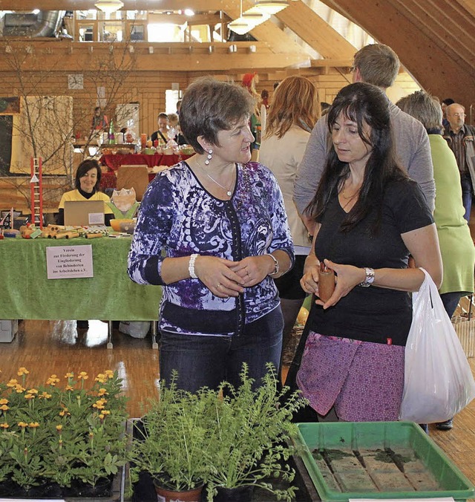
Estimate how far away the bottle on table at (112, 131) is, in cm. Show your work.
Edges: (112, 118), (112, 144)
True size ≈ 35.3 cm
Size in the image = 144 - 118 = 26 px
Focal length ≈ 810 px
Distance from the camera = focal length * true size / size in the image = 810 * 35.3 / 26 = 1099.7 cm
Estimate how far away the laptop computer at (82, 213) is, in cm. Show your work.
Edges: (64, 214), (104, 212)
True size ≈ 29.3 cm
Size in the image = sqrt((104 - 64)^2 + (214 - 212)^2) = 40 px
Distance from the camera = focal length * true size / size in the image = 810 * 29.3 / 40 = 593.3 cm
